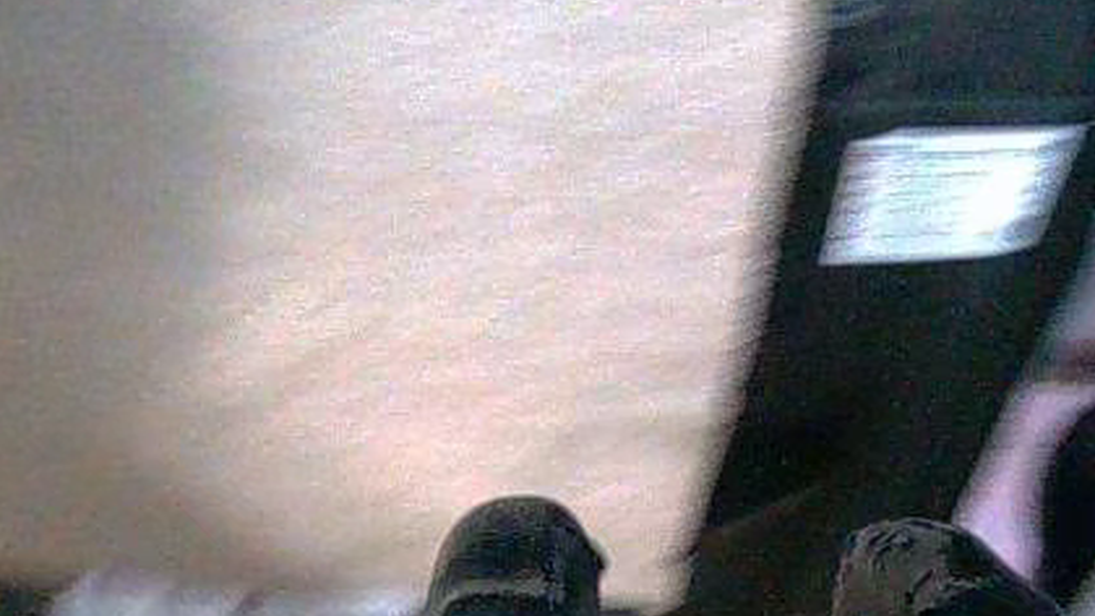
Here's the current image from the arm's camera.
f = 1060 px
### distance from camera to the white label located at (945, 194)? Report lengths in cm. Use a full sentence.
The white label located at (945, 194) appears at a camera distance of 31.0 cm.

